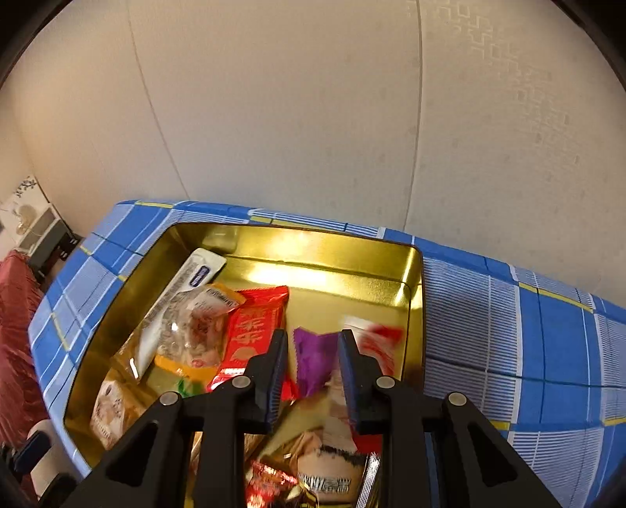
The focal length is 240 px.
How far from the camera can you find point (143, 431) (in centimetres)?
4.9

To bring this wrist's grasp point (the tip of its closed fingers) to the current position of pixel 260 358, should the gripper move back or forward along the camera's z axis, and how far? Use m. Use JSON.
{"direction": "back", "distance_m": 0.035}

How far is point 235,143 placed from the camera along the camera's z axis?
0.28 meters

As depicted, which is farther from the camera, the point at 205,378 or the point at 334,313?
the point at 334,313

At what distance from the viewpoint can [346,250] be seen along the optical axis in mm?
209

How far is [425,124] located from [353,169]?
9.9cm

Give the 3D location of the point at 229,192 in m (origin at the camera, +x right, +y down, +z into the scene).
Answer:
(-0.130, -0.127, 0.353)

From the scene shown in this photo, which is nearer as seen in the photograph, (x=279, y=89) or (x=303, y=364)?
(x=303, y=364)

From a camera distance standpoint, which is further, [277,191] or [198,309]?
[277,191]

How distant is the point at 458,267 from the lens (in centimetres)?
22.0

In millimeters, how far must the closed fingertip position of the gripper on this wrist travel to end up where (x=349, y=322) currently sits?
80

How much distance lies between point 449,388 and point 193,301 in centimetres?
22.1

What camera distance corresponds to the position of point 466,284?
8.15 inches

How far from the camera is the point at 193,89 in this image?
0.22 metres

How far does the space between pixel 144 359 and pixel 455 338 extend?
0.927 ft

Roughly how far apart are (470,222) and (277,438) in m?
0.30

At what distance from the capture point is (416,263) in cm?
18.4

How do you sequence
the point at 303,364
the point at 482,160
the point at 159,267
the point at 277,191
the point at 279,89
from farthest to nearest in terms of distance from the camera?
the point at 277,191, the point at 159,267, the point at 279,89, the point at 482,160, the point at 303,364

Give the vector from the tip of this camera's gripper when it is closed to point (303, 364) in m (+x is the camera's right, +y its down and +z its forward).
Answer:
(-0.006, 0.028, 0.030)

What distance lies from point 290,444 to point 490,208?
0.30 m

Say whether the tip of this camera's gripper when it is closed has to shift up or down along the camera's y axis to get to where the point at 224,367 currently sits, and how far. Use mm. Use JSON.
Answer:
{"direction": "down", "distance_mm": 34}

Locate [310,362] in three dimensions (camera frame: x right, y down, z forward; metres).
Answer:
(0.000, 0.062, 0.158)

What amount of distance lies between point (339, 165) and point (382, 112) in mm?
83

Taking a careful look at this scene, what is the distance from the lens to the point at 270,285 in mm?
237

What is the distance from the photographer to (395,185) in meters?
0.25

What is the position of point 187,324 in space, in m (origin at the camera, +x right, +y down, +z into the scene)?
(-0.097, 0.041, 0.168)

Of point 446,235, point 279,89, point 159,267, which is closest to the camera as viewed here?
point 279,89
